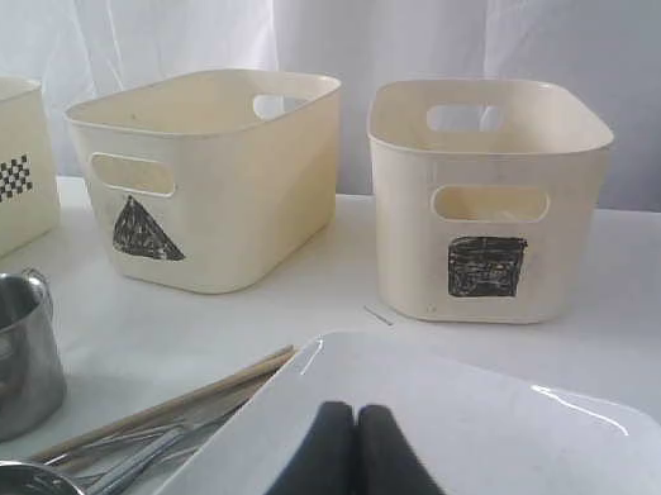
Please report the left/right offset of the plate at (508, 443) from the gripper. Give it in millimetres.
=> Close to 90 millimetres to the right.
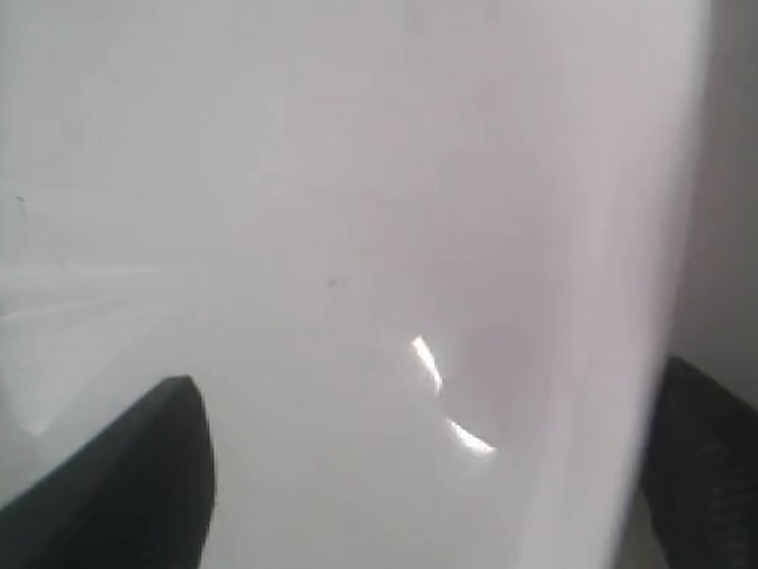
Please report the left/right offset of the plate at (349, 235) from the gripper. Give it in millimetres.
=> Close to 11 millimetres to the left.
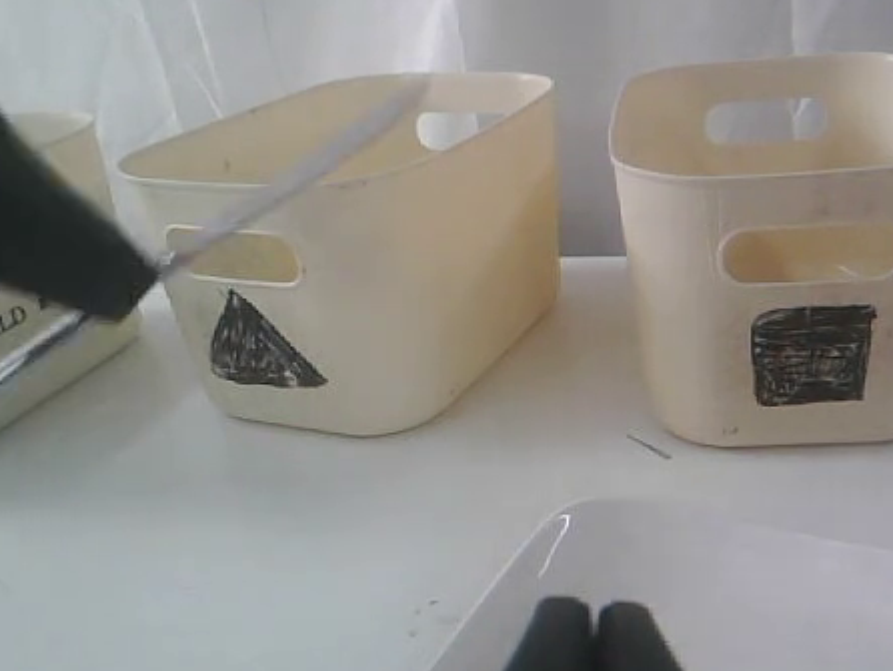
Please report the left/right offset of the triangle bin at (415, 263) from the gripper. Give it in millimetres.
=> Close to 81 millimetres to the left.
